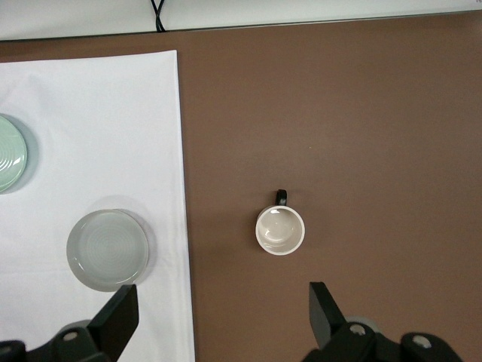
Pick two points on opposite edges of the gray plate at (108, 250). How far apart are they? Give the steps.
Real span ≈ 18.3 cm
Opposite edges: (70, 266), (144, 233)
Span in the image = √((144 - 70)² + (266 - 233)²) = 81 px
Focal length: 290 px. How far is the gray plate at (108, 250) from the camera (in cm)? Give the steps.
Distance from the camera = focal length · real span / span in the image = 290 · 18.3 / 81 = 65.5 cm
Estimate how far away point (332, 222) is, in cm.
64.6
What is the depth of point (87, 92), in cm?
66.5
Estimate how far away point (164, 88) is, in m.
0.66
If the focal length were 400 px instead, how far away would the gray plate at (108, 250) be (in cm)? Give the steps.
Distance from the camera = focal length · real span / span in the image = 400 · 18.3 / 81 = 90.4 cm
